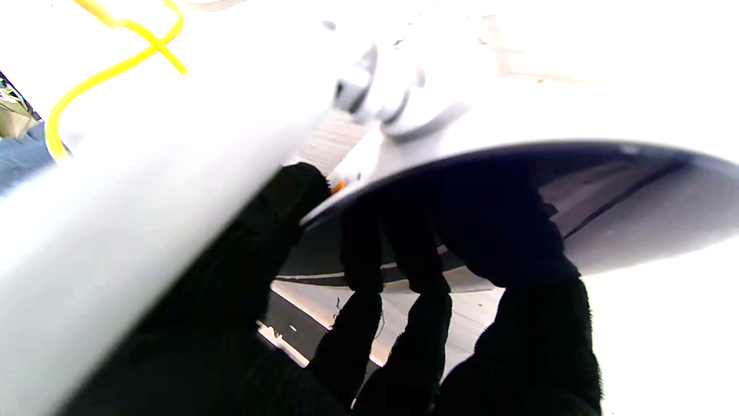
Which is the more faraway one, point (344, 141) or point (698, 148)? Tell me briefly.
That's point (344, 141).

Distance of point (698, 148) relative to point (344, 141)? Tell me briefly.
Just about 5.9 inches.

